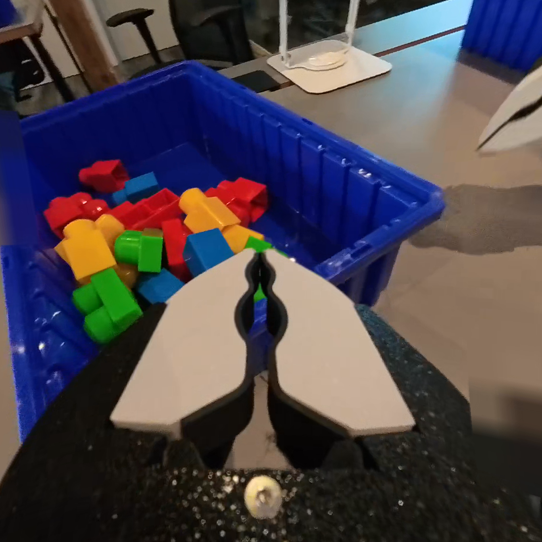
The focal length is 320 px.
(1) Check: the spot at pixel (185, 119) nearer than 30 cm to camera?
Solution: no
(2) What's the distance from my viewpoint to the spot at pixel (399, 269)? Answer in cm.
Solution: about 30.5 cm
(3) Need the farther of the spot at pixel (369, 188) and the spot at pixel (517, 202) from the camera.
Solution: the spot at pixel (517, 202)
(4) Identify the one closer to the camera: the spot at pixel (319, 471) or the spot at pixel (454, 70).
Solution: the spot at pixel (319, 471)
